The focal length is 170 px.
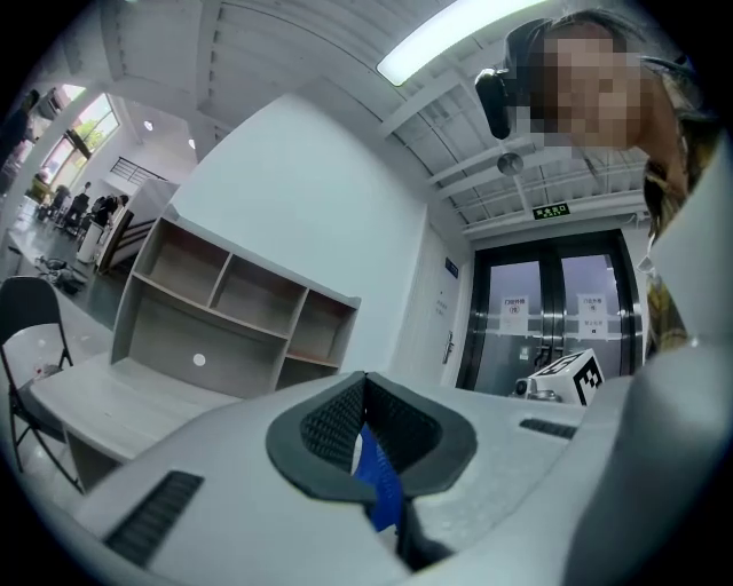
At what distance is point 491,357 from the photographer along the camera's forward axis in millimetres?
1671

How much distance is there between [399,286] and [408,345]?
459 millimetres

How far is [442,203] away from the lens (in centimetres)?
171.5

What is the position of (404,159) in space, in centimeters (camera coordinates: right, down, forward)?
(35.1, -121.4, 135.7)

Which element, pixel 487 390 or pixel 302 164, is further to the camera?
pixel 487 390

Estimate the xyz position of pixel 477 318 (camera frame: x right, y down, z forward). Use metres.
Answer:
(1.378, 0.351, 1.942)

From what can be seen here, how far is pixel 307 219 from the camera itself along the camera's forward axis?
0.818 m

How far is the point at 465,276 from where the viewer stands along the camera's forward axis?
195.6 centimetres

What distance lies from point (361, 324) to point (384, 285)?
29.4cm

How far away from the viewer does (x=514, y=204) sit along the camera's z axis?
1.511 m

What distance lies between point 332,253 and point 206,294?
614 millimetres

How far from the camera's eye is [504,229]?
171.0 cm

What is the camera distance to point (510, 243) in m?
1.817

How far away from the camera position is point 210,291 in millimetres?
551

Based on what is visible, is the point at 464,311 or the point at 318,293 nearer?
the point at 318,293

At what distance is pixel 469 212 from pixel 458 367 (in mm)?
1919

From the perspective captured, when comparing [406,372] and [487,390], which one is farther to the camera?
[487,390]

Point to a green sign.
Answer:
(550, 212)
